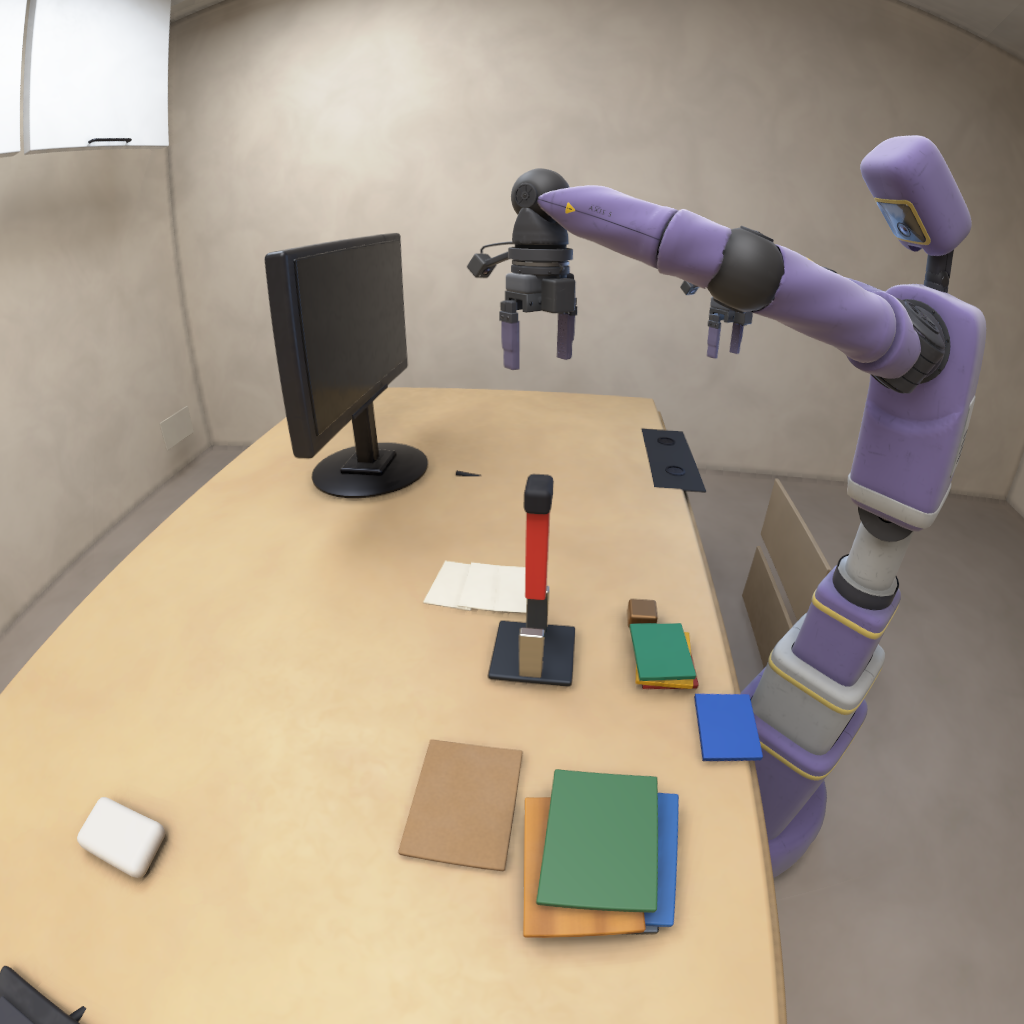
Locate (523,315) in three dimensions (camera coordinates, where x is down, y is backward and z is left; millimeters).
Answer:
(-1037, -2685, -61)

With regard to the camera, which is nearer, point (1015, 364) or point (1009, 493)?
point (1015, 364)

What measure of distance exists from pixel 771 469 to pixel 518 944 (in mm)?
3018

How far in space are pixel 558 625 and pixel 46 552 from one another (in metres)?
2.646

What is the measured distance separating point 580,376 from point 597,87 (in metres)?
1.565

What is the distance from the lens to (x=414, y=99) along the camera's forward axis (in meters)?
2.121

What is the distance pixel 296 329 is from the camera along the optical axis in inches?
35.24

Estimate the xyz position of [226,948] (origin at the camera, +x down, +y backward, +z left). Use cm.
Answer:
(49.8, -40.1, 32.6)

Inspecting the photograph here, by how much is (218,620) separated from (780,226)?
2880 mm

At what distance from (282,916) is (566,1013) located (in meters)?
0.334

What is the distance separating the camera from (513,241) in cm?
51.4

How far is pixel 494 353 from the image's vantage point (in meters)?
2.815

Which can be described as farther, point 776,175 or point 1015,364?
point 1015,364

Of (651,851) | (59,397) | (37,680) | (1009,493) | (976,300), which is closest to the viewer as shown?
(651,851)

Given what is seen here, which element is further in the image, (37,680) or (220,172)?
(220,172)

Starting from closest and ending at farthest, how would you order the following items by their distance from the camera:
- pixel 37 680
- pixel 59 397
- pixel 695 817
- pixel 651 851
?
pixel 651 851 < pixel 695 817 < pixel 37 680 < pixel 59 397

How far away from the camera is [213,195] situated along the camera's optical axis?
2.447m

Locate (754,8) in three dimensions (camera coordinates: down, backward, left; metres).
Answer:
(-2.515, -1.609, -1.211)

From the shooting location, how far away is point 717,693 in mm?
755

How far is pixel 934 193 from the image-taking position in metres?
0.417

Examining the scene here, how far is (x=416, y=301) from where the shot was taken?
2710 mm

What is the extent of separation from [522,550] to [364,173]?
7.858ft

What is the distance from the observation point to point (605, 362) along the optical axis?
9.056 ft
